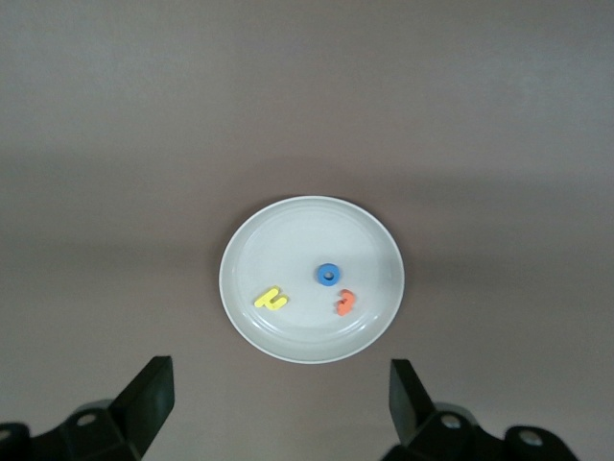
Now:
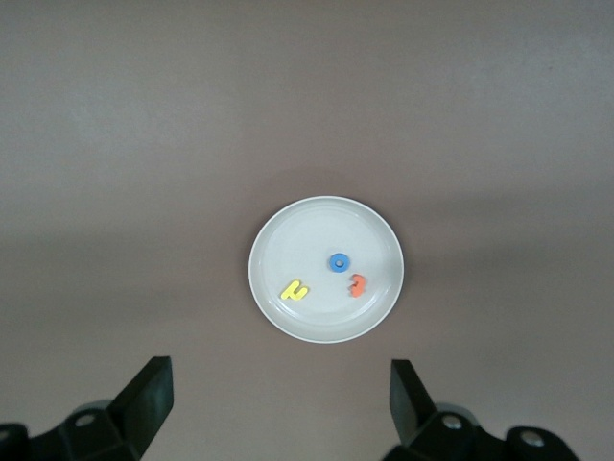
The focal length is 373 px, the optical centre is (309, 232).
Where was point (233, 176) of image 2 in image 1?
[212, 156]
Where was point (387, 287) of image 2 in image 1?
[379, 308]
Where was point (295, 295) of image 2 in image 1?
[271, 304]
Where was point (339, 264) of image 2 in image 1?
[328, 276]
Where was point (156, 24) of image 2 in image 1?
out of view
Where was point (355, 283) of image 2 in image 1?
[343, 300]
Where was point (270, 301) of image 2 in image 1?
[241, 308]
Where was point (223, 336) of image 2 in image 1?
[182, 341]
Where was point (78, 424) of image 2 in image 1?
on the gripper
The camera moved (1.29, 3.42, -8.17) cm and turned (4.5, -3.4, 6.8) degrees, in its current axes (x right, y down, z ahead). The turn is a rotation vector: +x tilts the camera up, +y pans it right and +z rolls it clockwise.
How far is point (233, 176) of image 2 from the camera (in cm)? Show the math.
Match in image 1: (212, 156)
Lens distortion: small
With the camera's turn undone = (212, 156) rotated by (-4.5, 3.4, -6.8) degrees = (230, 197)
Shift in y = 197 - 176 = 21 px
Pixels from centre = 197 - 232 = -35 px
Depth = (focal length × move down - pixels from centre × move ahead) / shift = (373 × 3.42 - (-35) × (-8.17)) / 21 = (1275.66 - 285.95) / 21 = 989.71 / 21 = 47.1 cm
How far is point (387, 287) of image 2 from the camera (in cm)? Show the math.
Match in image 1: (379, 308)
Lens distortion: small
With the camera's turn undone = (379, 308) rotated by (-4.5, 3.4, -6.8) degrees = (414, 330)
Shift in y = 330 - 287 = 43 px
Pixels from centre = 330 - 232 = 98 px
Depth = (focal length × move down - pixels from centre × move ahead) / shift = (373 × 3.42 - 98 × (-8.17)) / 43 = (1275.66 - (-800.66)) / 43 = 2076.32 / 43 = 48.3 cm
